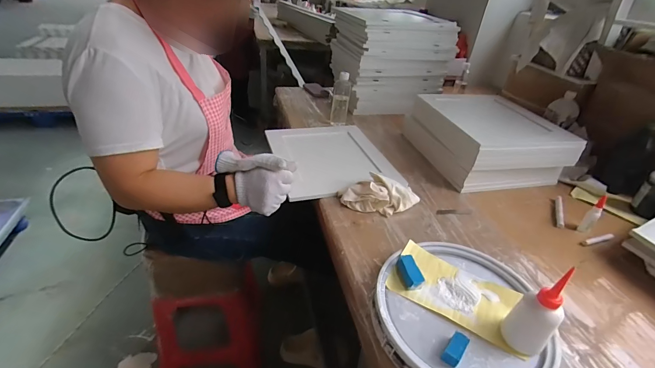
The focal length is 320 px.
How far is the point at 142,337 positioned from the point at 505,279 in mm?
1320

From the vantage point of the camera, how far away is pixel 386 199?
2.542 feet

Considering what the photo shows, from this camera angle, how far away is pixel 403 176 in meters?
0.901

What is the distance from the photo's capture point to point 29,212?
1.667 meters

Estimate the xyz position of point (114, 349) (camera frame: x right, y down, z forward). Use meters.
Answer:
(-0.808, 0.629, 1.227)

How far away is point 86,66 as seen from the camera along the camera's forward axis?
0.526 meters

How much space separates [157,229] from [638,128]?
134.4 cm

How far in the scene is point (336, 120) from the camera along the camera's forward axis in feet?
3.831

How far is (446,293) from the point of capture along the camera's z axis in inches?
22.75

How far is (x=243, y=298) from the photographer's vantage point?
138.4 centimetres

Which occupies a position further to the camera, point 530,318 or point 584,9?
point 584,9

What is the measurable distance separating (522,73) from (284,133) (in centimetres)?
93.0

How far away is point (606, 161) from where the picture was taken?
40.33 inches

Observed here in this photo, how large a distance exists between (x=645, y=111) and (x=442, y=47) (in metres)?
0.642

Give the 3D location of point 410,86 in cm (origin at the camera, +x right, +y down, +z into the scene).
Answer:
(33.4, -39.2, 129.7)

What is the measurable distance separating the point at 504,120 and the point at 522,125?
5.3 cm

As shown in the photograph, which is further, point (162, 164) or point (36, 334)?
point (36, 334)

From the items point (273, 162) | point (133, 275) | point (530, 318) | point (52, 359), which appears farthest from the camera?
point (133, 275)

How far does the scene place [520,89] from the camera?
127.8 centimetres

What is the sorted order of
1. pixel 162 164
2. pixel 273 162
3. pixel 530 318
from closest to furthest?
pixel 530 318, pixel 273 162, pixel 162 164

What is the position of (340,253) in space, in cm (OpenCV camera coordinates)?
(2.8, 14.6, 67.6)

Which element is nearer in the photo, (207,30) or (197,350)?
(207,30)

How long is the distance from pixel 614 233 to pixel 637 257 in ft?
0.217
